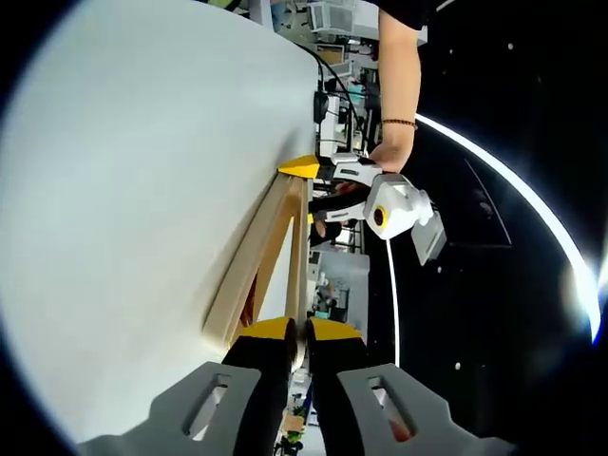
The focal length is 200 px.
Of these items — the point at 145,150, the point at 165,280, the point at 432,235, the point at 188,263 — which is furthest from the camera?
the point at 432,235

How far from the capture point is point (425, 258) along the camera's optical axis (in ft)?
9.433

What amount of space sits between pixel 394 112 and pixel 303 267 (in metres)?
0.290

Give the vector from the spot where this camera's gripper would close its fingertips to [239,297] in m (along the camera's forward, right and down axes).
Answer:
(0.007, -0.056, -0.004)

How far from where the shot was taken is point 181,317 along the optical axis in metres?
0.099

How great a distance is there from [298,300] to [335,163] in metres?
0.178

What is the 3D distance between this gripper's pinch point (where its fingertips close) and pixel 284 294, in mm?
346

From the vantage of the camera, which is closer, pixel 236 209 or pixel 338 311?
pixel 236 209

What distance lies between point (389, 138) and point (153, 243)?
33.6cm

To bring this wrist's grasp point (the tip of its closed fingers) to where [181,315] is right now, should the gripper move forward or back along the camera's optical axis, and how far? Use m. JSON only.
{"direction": "back", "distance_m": 0.028}

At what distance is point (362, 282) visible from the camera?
5565 mm

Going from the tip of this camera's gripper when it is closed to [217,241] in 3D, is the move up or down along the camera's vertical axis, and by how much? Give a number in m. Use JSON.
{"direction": "up", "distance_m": 0.045}

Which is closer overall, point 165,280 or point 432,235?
point 165,280

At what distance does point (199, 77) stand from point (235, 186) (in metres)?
0.092

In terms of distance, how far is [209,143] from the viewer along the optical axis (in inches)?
4.24

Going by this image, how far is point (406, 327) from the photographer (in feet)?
10.667

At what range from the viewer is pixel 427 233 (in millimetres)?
2909

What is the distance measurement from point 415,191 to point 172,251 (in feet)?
0.835

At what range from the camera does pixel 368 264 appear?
577.3cm

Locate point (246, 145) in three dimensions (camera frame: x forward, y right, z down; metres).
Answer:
(0.158, -0.047, -0.070)

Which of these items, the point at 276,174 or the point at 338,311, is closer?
the point at 276,174

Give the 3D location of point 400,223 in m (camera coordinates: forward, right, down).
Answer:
(0.234, 0.126, -0.004)

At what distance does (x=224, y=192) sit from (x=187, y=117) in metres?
0.066

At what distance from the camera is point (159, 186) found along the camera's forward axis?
0.075m

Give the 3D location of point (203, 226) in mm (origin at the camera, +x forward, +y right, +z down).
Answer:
(119, -63, 0)

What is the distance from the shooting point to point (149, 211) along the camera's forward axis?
7.1 centimetres

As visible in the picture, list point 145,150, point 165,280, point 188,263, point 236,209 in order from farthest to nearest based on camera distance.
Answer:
point 236,209, point 188,263, point 165,280, point 145,150
